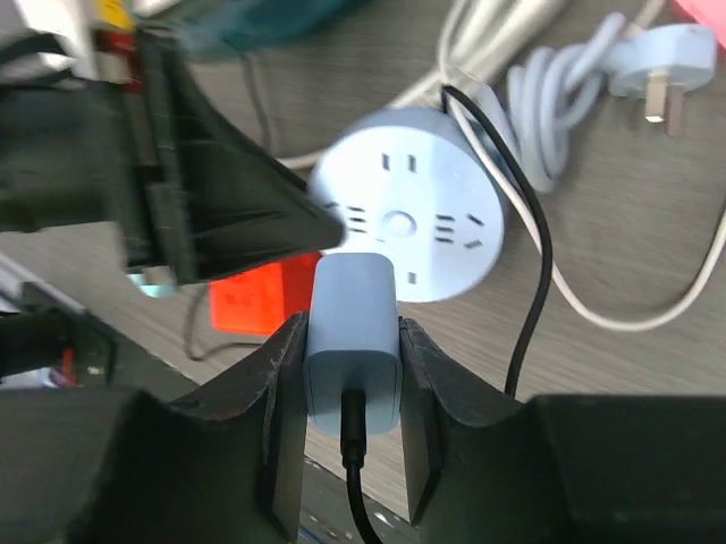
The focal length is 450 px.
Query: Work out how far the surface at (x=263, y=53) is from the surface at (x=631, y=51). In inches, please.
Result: roughly 9.6 in
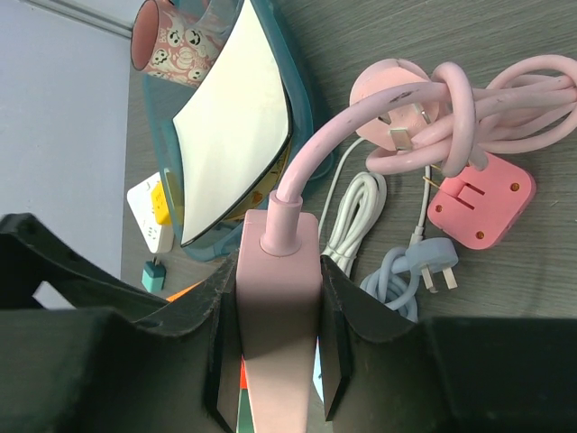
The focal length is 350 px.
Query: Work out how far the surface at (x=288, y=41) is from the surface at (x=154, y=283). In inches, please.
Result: roughly 19.2 in
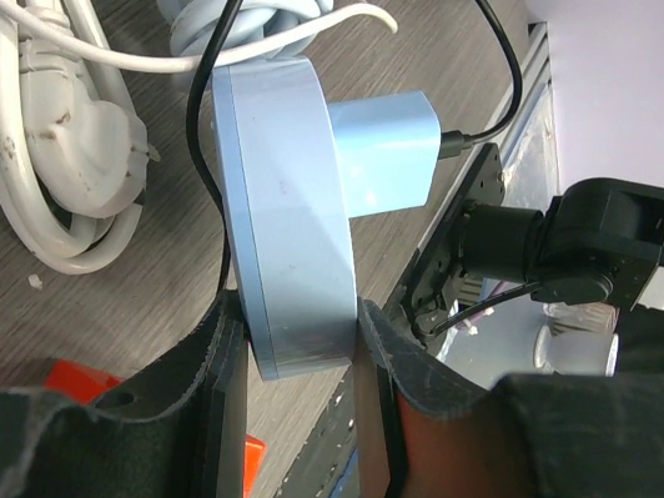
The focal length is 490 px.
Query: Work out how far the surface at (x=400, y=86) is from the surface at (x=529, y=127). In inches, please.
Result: roughly 11.6 in
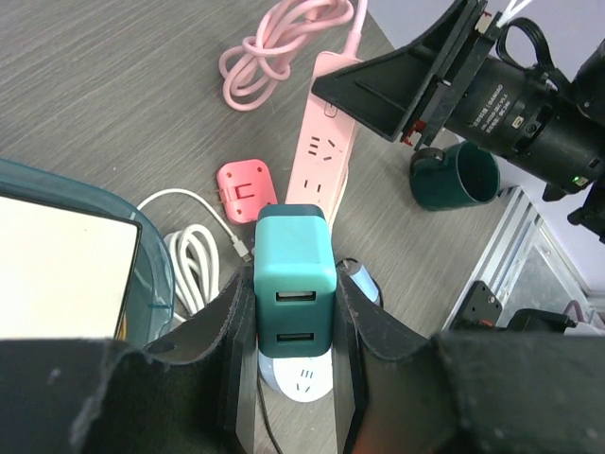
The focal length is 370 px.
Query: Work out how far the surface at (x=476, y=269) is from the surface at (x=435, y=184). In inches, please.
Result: roughly 7.0 in
